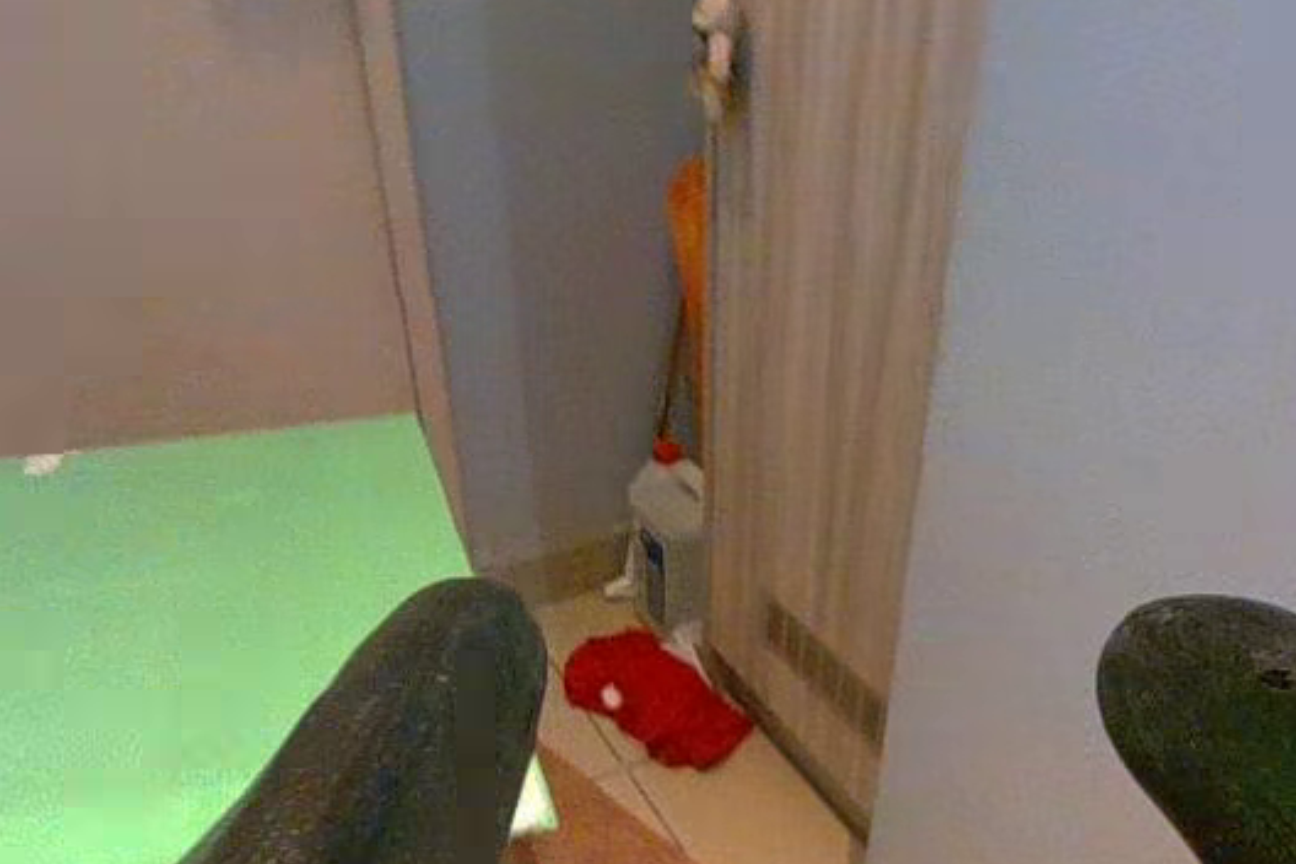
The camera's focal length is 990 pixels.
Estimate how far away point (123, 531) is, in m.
0.573
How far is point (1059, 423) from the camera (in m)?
0.466
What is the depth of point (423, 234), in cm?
112.2
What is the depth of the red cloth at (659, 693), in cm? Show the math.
Real size ≈ 11.0 cm
Opposite edges: (628, 732), (684, 664)
Size in the image = √((684 - 628)² + (732 - 664)²) = 88 px
Depth = focal length × real size / size in the image = 990 × 11.0 / 88 = 123.8 cm
